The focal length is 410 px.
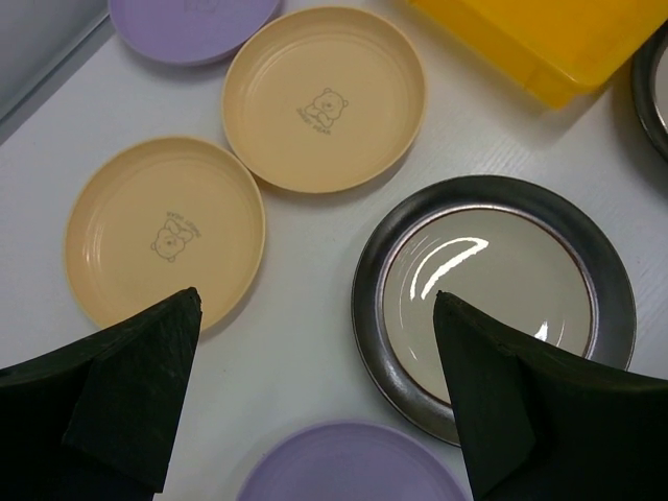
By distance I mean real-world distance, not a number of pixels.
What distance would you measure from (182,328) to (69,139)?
1.390 feet

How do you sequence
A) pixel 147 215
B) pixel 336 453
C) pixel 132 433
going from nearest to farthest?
pixel 132 433 → pixel 336 453 → pixel 147 215

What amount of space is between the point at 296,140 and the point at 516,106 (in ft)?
0.702

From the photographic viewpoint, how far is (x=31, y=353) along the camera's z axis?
1.299ft

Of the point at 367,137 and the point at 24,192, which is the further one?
the point at 24,192

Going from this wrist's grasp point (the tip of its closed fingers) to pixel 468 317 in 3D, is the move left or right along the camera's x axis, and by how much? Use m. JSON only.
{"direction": "right", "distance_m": 0.043}

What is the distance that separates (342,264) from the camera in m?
0.378

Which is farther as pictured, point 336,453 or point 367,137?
point 367,137

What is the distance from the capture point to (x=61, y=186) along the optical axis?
431 millimetres

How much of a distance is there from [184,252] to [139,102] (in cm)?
18.2

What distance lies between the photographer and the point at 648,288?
342 millimetres

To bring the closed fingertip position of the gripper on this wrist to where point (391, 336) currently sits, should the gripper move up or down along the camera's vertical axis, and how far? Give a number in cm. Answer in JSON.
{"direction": "down", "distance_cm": 5.5}

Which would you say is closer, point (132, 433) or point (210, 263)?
point (132, 433)

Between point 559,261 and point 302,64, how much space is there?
1.031ft

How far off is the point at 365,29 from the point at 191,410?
40.5 centimetres

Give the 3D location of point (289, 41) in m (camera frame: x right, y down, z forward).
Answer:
(-0.051, -0.220, 0.426)

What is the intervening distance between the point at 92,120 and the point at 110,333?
436 millimetres

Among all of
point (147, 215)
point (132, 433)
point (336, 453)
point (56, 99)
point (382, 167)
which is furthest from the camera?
point (56, 99)

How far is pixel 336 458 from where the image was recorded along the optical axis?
0.336 meters

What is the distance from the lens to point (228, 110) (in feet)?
1.326

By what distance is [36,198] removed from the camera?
16.97 inches

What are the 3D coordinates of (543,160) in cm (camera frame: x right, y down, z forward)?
(19.0, -8.4, 37.5)

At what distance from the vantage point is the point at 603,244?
0.329 metres

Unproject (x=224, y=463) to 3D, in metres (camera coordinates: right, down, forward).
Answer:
(-0.098, 0.185, 0.353)

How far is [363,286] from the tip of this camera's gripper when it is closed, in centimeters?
20.0

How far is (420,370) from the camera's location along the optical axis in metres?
0.347

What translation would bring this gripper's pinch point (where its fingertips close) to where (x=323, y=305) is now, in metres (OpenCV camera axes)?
(-0.007, 0.031, 0.223)
